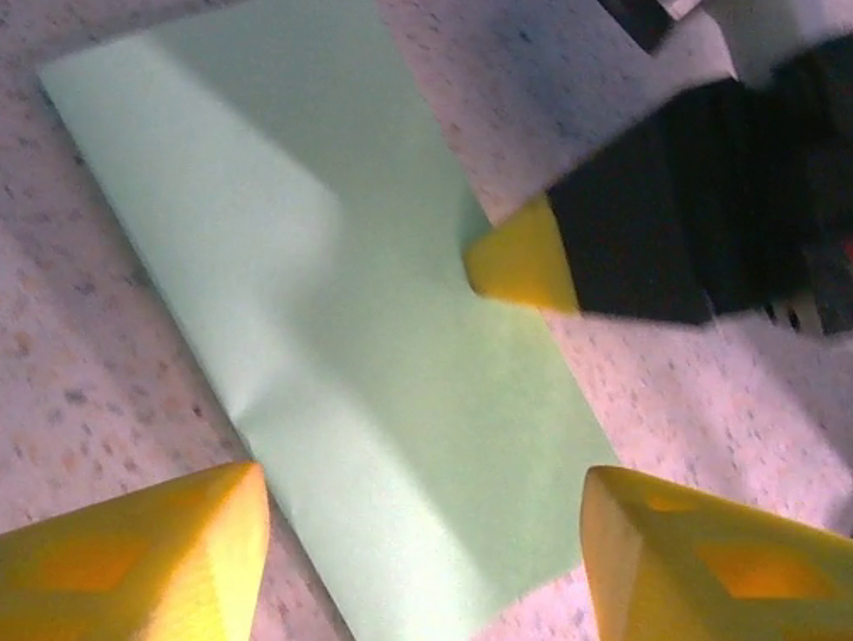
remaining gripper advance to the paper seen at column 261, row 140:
0.12 meters
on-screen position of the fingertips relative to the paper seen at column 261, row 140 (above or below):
below
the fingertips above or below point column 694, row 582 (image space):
above
